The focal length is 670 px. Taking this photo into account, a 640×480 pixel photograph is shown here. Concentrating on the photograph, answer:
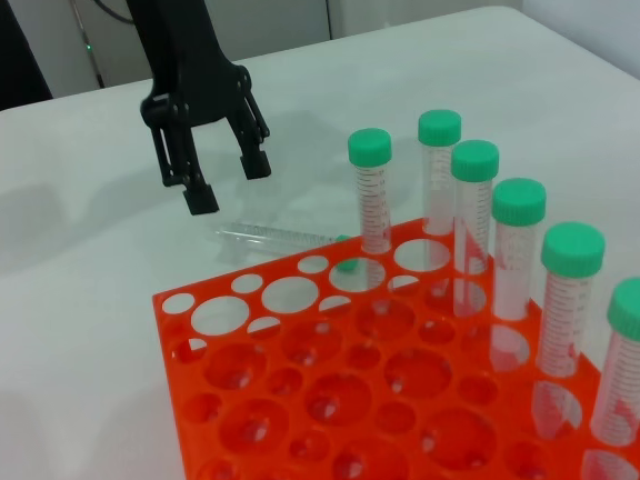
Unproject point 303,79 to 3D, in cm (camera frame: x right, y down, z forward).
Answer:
(-1.7, -16.7, 70.0)

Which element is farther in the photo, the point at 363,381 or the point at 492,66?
the point at 492,66

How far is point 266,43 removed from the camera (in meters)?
2.093

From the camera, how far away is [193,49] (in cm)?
41.1

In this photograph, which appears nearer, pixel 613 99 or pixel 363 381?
pixel 363 381

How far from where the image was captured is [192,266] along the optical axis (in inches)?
18.47

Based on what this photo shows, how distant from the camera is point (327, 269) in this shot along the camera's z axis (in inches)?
13.94

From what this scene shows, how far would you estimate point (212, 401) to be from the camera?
30.4 centimetres

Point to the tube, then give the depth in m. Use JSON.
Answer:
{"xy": [273, 235], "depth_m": 0.489}

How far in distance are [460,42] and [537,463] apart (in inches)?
22.07

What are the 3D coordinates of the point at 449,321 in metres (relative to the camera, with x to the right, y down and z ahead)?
(0.061, 0.039, 0.321)

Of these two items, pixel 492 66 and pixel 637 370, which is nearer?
pixel 637 370

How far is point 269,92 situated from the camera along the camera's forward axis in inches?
26.80

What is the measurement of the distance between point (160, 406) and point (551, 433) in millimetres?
206

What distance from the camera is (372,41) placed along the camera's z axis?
2.500ft

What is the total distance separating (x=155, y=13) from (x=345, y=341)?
0.720 ft

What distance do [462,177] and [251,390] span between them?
0.135m

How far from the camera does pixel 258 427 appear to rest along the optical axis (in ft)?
0.964
